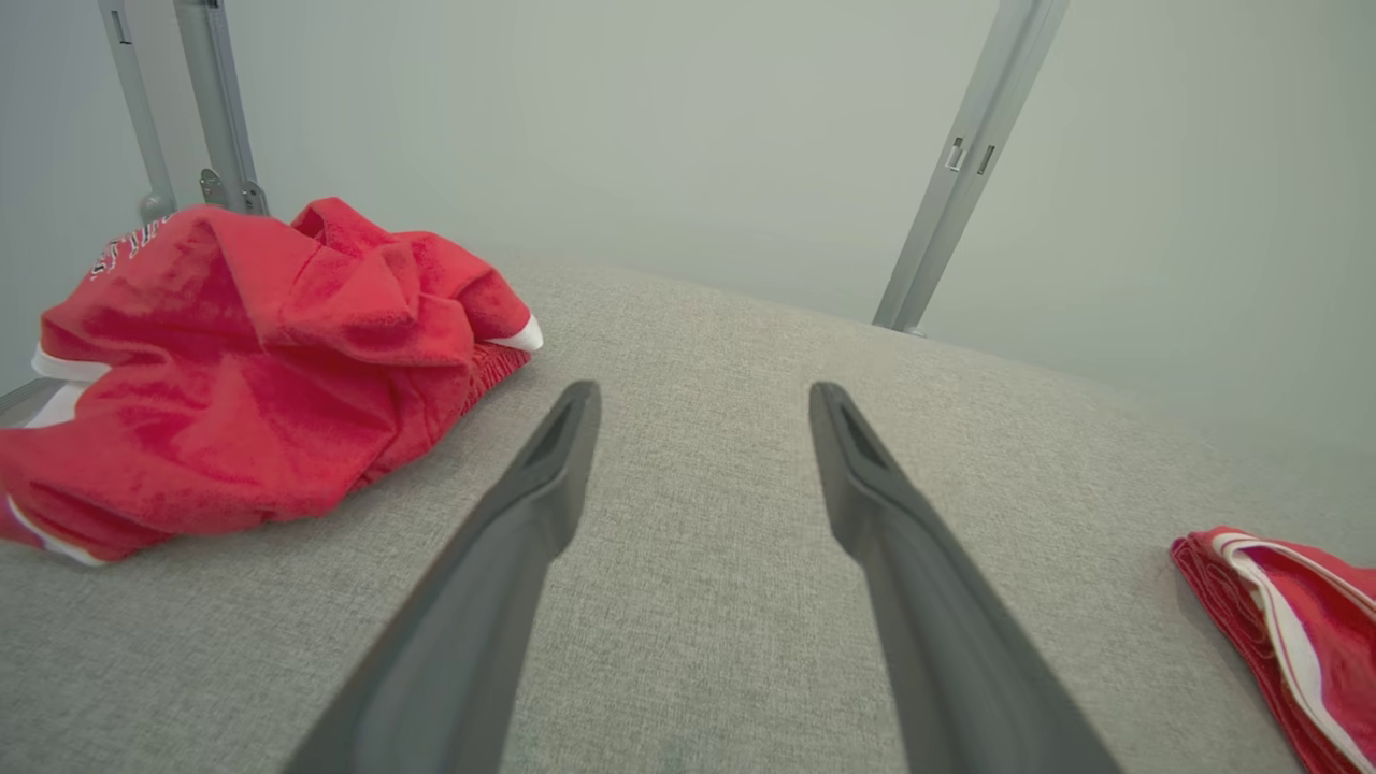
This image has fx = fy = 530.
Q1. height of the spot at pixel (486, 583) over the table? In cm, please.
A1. 12.5 cm

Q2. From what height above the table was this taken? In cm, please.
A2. 19.1 cm

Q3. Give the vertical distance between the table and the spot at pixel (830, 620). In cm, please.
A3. 0.0 cm

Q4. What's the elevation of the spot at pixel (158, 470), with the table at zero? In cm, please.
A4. 4.0 cm

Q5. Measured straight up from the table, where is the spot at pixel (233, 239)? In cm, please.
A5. 9.8 cm

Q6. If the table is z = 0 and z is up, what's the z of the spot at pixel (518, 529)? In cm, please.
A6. 12.5 cm

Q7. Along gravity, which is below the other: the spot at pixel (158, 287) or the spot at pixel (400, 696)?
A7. the spot at pixel (158, 287)

